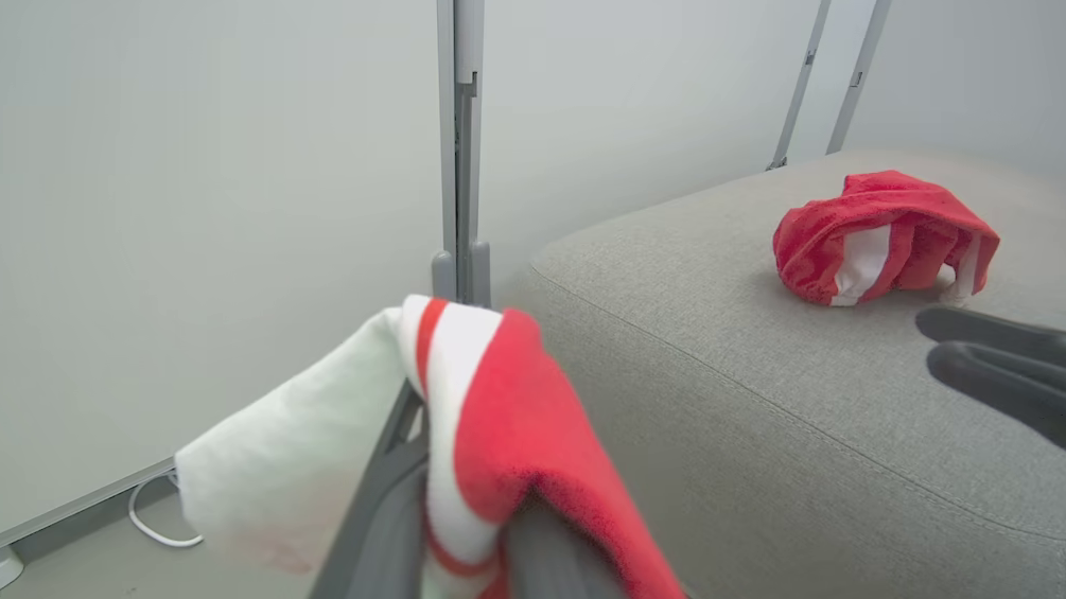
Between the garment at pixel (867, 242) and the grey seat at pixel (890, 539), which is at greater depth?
garment
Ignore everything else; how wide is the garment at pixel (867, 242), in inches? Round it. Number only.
4
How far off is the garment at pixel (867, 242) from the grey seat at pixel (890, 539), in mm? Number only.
219
